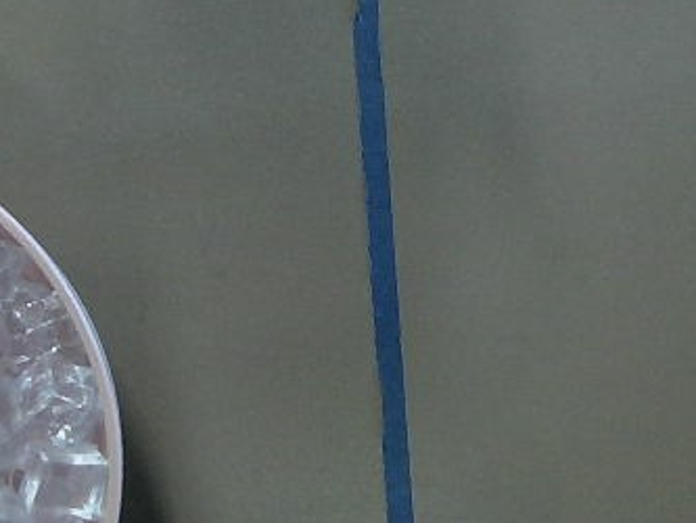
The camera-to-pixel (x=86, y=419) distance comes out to 0.314 m.
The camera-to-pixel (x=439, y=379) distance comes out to 0.373 m.
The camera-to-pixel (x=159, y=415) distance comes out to 0.368 m.
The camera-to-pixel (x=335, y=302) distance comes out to 0.370 m.
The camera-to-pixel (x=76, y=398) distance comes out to 0.315 m.
